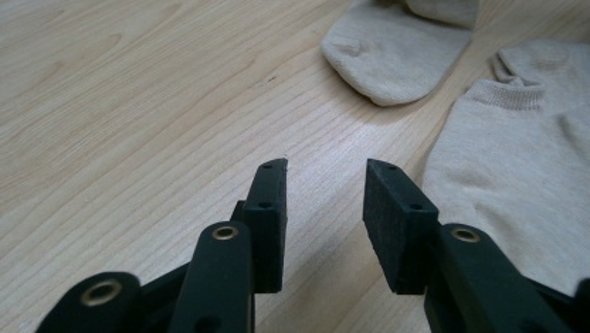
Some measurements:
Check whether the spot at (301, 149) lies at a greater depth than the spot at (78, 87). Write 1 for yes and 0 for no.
0
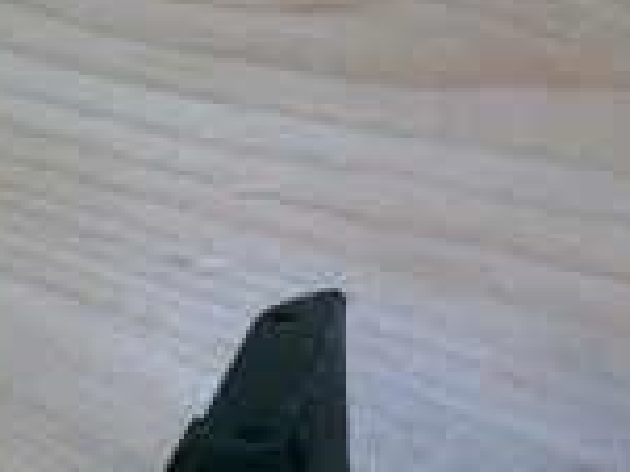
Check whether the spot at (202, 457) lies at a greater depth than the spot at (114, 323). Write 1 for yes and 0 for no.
0
